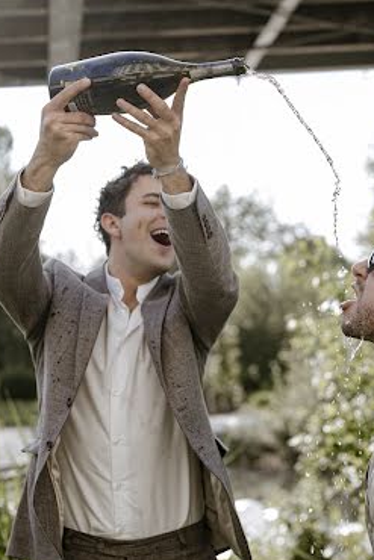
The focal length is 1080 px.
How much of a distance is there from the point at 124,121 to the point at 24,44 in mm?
6046

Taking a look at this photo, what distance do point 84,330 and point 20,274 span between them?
25cm

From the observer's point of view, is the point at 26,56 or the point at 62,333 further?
the point at 26,56

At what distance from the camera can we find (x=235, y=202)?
56.1 m

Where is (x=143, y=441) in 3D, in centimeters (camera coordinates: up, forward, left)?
(-44, 300, 12)

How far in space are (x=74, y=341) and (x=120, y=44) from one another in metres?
5.63

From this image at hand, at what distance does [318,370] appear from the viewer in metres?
6.02

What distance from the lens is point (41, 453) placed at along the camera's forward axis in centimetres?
291

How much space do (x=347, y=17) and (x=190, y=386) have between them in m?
5.84

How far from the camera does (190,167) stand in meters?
2.90

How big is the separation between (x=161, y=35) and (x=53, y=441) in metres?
5.71

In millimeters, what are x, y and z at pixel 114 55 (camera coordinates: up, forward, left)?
(572, 2716, 185)

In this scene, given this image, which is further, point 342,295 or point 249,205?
point 249,205

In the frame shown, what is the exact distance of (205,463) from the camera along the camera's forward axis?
9.54 feet

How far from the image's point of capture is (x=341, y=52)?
30.4 ft

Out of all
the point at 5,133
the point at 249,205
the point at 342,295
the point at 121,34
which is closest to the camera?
the point at 342,295

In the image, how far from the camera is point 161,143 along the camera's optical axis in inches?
107

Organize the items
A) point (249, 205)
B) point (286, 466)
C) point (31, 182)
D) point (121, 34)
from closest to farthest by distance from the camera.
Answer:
point (31, 182) → point (121, 34) → point (286, 466) → point (249, 205)

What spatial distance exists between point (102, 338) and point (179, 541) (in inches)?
24.2

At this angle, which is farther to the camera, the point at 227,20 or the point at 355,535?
the point at 227,20

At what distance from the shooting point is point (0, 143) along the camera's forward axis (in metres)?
45.3

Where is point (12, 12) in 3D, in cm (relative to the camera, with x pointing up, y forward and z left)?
(187, 749, 122)

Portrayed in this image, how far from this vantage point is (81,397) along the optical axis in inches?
122
